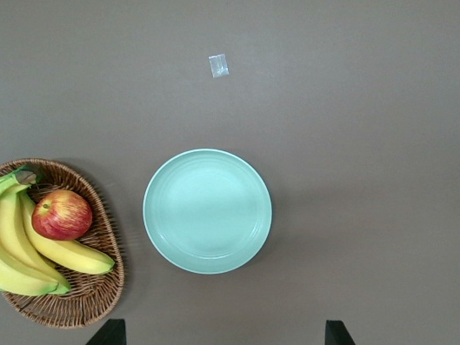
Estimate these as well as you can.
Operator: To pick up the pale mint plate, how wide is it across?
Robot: 19.9 centimeters
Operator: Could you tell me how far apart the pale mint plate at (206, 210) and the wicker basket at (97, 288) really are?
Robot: 22.4 centimeters
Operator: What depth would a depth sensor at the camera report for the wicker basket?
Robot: 55.5 centimeters
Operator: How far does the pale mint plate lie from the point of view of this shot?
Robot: 53.7 centimeters
